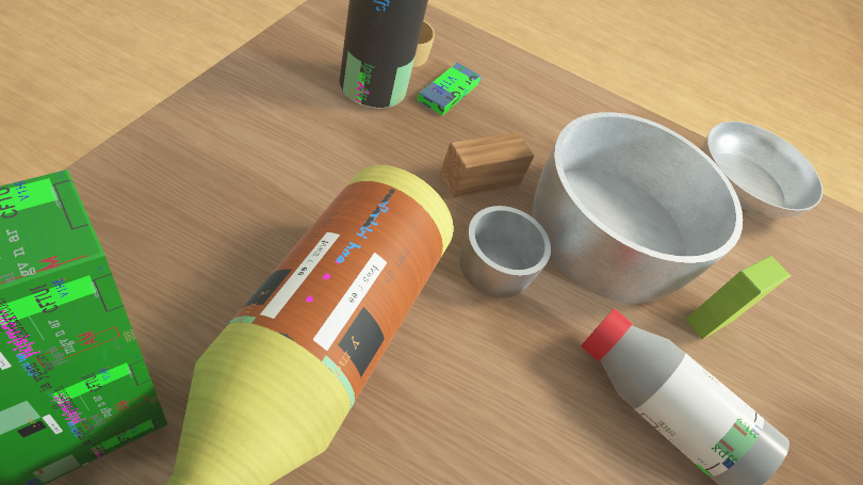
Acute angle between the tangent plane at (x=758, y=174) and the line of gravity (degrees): 90
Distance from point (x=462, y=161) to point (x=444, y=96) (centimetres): 9.8
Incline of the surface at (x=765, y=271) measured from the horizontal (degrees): 0
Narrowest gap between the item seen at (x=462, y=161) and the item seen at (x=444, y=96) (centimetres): 5.7
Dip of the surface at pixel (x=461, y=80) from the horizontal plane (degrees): 0
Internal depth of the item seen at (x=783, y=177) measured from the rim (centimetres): 2.4
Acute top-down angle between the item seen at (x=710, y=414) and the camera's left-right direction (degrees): 43
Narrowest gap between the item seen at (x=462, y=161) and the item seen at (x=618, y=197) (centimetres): 0.9
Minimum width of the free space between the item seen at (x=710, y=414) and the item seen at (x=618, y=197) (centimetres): 2.4
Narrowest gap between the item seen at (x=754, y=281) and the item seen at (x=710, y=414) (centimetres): 4.7
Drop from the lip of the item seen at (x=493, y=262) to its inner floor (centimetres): 2.8
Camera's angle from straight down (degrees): 39
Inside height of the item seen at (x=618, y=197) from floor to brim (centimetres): 5.1
